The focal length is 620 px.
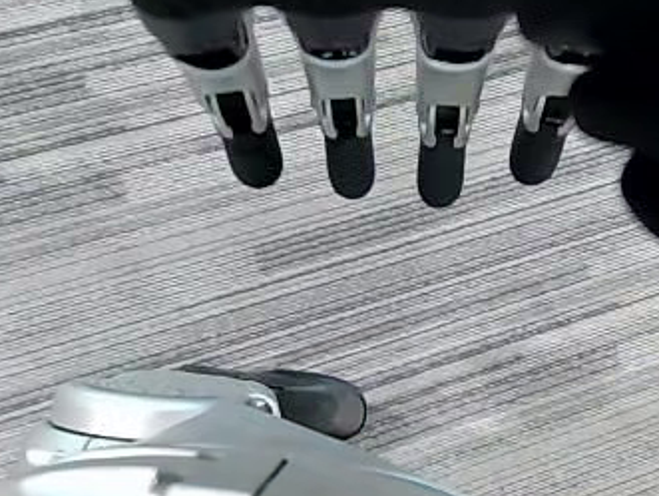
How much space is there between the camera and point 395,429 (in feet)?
1.809

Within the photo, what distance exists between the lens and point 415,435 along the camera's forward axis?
548 millimetres

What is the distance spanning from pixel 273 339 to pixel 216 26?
0.456 meters

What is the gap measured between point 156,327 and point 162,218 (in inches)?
3.79

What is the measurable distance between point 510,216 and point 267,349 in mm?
255

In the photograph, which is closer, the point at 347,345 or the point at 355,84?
the point at 355,84

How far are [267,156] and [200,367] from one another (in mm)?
401

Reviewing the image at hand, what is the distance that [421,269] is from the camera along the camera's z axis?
0.574 meters

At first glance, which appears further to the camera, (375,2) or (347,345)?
(347,345)

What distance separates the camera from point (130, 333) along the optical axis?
1.883 ft

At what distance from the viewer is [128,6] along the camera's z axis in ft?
2.073

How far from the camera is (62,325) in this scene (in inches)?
22.77

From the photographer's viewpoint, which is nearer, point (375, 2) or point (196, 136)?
point (375, 2)

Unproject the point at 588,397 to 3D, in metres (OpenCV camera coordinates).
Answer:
(0.241, 0.139, 0.544)

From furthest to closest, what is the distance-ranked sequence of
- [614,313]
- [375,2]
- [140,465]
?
[614,313] → [140,465] → [375,2]

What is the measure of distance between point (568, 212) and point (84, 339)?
1.463ft

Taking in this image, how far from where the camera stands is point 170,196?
59.2 cm

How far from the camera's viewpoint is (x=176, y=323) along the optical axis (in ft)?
1.881

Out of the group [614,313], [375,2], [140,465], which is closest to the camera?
[375,2]

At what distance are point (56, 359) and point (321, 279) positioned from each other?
232mm

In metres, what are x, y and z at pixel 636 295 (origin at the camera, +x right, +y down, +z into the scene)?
(0.289, 0.043, 0.553)

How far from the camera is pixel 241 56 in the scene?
0.489 ft

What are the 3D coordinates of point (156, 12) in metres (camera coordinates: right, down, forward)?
(-0.024, -0.034, 0.102)
